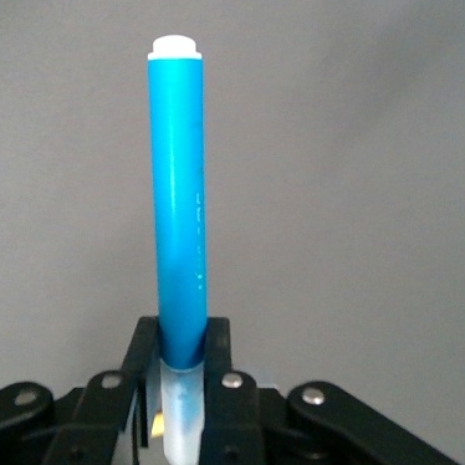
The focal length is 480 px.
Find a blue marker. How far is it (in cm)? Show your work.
Position in the image: (174, 62)
Edges: (156, 253), (204, 252)
Apparent span = √((204 - 156)² + (253 - 252)²) = 48 px
True span ≈ 1.4 cm
Depth = focal length · true span / apparent span = 480 · 1.4 / 48 = 14.0 cm
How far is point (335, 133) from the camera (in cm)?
39.8
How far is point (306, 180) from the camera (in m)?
0.405
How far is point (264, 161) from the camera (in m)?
0.396
